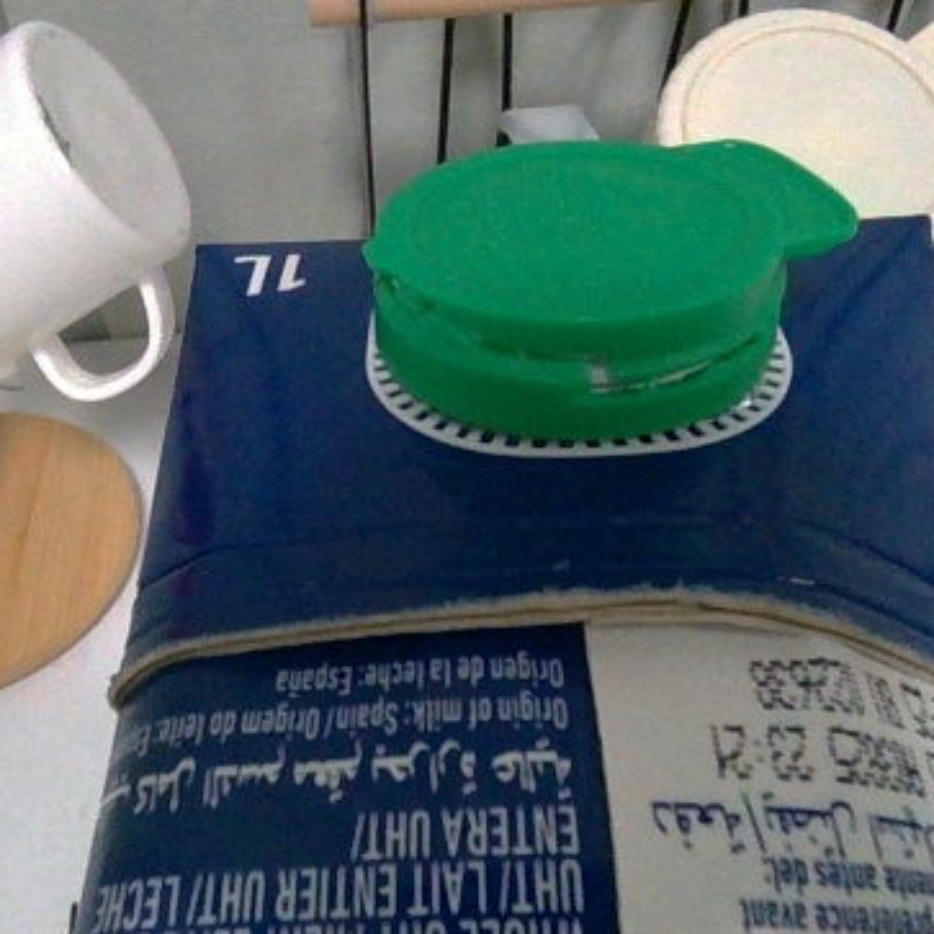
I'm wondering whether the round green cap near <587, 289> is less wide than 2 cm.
No
